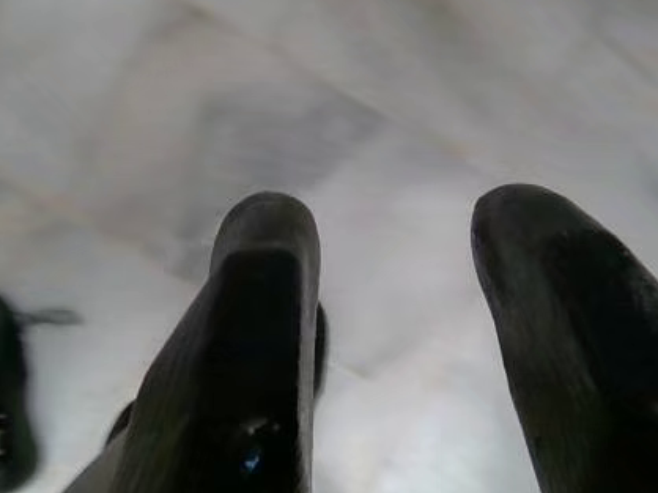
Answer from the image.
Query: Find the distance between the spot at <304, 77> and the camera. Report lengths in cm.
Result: Approximately 64.1cm.
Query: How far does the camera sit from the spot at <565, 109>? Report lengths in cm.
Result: Approximately 65.7cm.
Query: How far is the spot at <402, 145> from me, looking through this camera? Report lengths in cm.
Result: Approximately 64.5cm.
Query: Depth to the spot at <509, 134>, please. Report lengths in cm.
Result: Approximately 65.0cm.
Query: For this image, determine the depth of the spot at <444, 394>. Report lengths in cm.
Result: Approximately 64.9cm.
